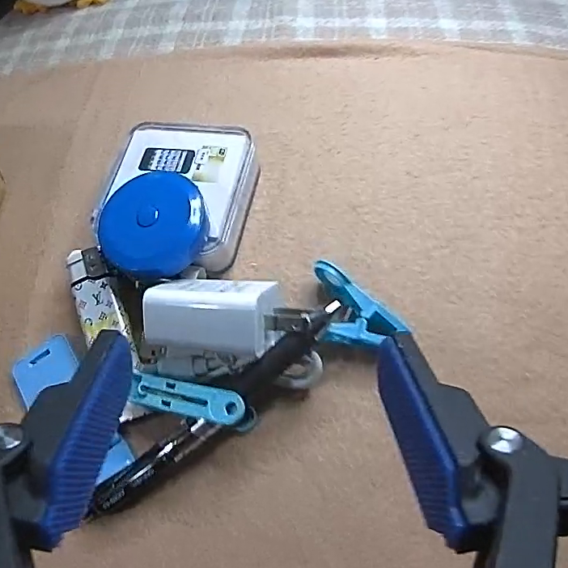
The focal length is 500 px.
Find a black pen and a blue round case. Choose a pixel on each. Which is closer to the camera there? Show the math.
Black pen: at (170, 459), depth ~ 17.8 cm
Blue round case: at (151, 224), depth ~ 20.9 cm
Compare the depths: 17.8 < 20.9
Answer: black pen
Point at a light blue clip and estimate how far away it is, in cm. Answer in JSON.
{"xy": [360, 317], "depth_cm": 19.7}
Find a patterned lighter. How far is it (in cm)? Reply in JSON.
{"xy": [99, 309], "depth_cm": 21.3}
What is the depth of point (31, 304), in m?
0.24
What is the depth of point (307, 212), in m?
0.24
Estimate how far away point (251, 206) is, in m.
0.25
